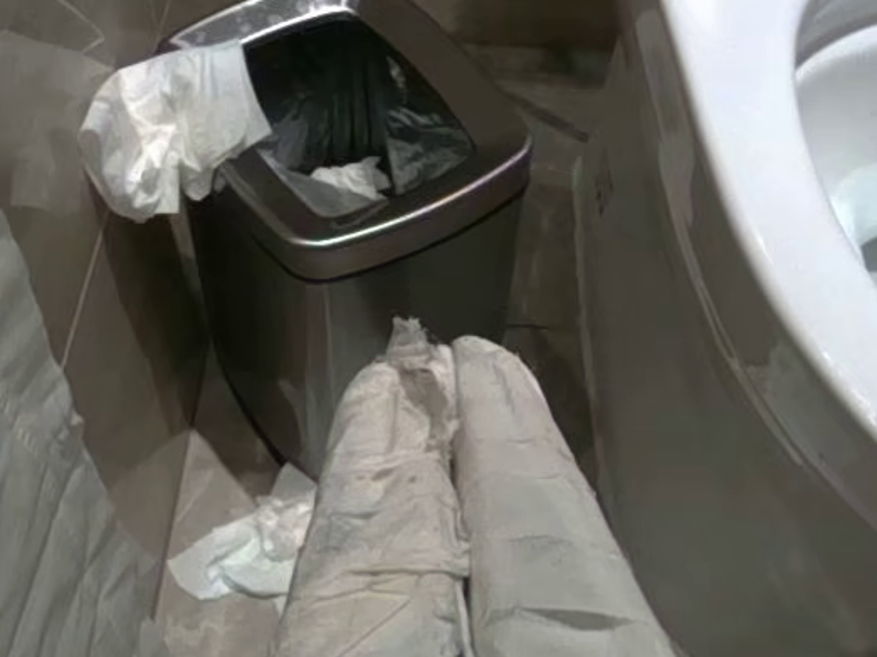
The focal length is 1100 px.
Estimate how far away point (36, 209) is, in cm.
56.5
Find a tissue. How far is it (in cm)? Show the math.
Position in the image: (172, 116)
Opposite edges: (85, 163), (257, 100)
Span in the image = sqrt((257 - 85)^2 + (163 - 100)^2) = 183 px
True span: about 10.6 cm
Distance = focal length * true span / span in the image = 1100 * 10.6 / 183 = 63.7 cm
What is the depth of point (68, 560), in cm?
34.2
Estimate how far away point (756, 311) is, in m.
0.452
